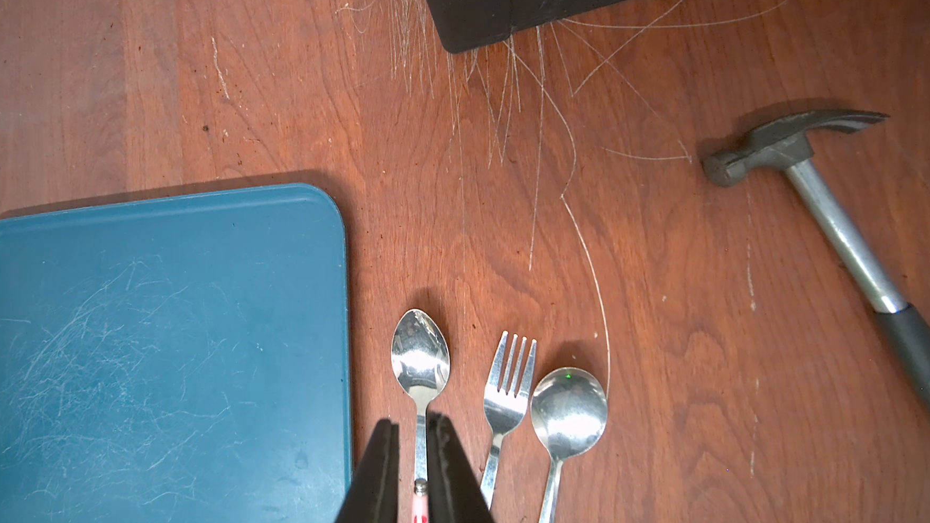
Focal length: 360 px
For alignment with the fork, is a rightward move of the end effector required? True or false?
True.
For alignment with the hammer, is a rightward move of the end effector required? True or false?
True.
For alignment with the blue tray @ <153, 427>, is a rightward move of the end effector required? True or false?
False.
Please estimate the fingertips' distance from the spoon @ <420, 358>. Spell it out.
One hundred nine millimetres.
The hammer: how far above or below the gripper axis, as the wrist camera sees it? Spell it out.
Fifty millimetres up.
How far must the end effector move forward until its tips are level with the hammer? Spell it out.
One hundred two millimetres.
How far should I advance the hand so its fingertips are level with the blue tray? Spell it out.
One hundred ten millimetres.
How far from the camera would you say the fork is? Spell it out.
One hundred ninety-eight millimetres.
